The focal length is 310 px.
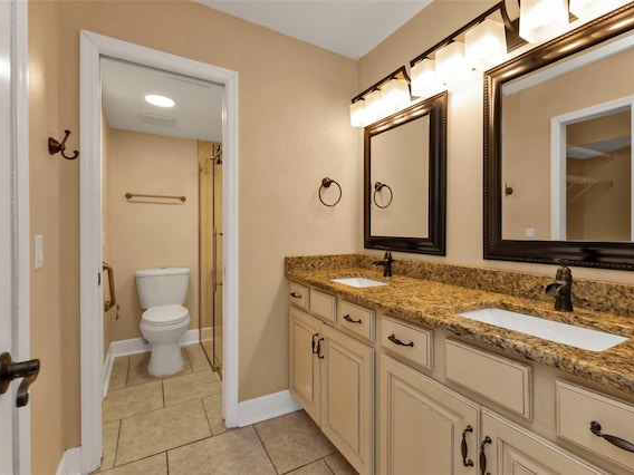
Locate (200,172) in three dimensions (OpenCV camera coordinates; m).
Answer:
(-1.23, -0.69, 3.40)

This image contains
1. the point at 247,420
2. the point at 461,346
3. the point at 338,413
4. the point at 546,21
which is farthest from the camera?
the point at 247,420

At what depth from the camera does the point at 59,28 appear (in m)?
1.50

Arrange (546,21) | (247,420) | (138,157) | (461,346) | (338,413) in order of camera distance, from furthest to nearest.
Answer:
(138,157)
(247,420)
(338,413)
(546,21)
(461,346)

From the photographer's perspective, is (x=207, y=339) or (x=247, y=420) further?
(x=207, y=339)

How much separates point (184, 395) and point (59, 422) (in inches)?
34.7

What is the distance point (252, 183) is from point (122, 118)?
1743mm

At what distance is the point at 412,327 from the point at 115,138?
10.7 feet

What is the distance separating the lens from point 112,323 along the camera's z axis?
3.00m

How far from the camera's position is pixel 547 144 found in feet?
3.97

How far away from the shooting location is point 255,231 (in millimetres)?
1958

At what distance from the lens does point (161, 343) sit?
263 cm

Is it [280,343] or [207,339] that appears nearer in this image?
[280,343]

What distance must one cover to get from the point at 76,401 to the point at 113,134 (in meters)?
2.45

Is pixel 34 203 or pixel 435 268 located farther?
pixel 435 268

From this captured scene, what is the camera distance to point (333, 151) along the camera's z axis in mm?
2214

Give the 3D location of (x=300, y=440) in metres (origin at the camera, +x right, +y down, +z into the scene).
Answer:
(-0.09, 1.14, 1.75)

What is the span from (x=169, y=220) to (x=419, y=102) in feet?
8.72

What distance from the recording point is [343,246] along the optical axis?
2.26 meters

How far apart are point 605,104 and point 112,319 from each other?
3.70 metres

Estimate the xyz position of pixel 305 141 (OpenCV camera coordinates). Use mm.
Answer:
(-73, -647, 2103)

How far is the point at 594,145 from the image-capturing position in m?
1.07

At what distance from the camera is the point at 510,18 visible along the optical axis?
1303mm
